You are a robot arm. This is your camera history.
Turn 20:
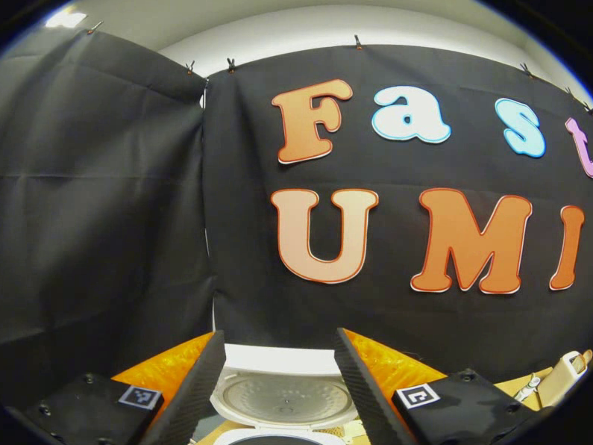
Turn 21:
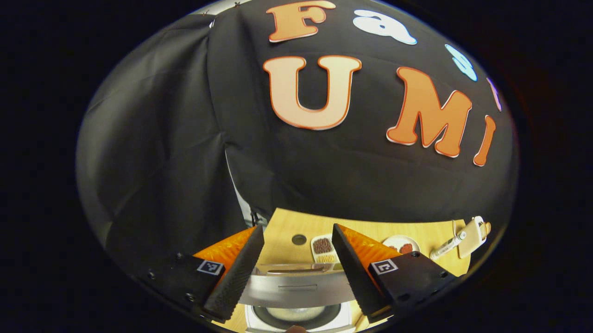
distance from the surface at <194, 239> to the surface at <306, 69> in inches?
roughly 37.4 inches
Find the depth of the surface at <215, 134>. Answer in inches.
roughly 23.6 inches
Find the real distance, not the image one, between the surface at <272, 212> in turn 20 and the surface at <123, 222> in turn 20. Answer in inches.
roughly 17.7 inches
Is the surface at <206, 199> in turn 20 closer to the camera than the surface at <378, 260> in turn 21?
no
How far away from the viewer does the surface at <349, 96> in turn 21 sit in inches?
roughly 14.7 inches
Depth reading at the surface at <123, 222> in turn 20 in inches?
roughly 20.3 inches
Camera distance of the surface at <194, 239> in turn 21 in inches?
roughly 21.2 inches
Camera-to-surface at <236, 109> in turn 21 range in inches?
roughly 20.5 inches
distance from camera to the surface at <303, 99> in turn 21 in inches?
roughly 16.7 inches
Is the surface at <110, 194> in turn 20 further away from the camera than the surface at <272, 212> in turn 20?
no
